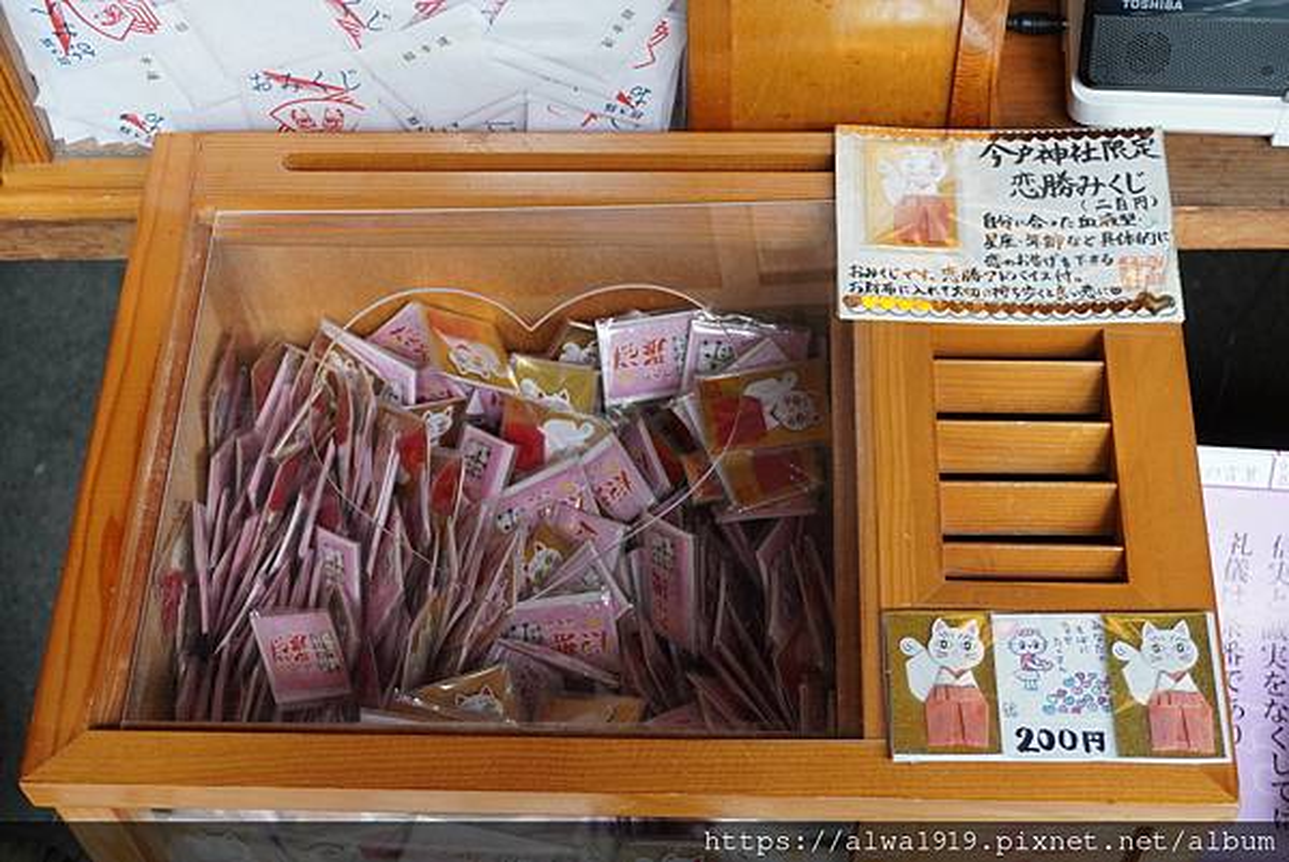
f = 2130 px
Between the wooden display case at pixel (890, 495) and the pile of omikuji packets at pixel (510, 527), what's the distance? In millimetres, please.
196
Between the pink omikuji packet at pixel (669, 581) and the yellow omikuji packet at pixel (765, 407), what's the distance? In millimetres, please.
93
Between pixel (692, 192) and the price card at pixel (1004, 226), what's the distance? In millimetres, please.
138
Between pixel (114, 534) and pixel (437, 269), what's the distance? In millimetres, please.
207
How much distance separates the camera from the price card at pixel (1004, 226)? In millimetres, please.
931
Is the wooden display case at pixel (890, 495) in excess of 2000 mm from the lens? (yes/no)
no
